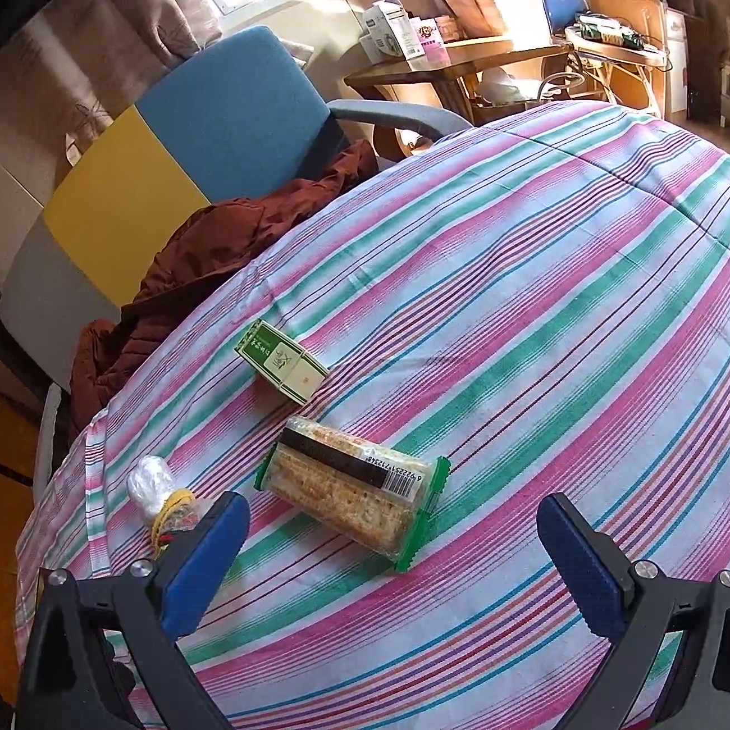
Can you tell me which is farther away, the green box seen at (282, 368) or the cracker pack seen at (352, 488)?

green box

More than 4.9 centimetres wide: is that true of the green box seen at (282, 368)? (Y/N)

N

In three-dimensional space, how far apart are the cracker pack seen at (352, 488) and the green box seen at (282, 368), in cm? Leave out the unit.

9.1

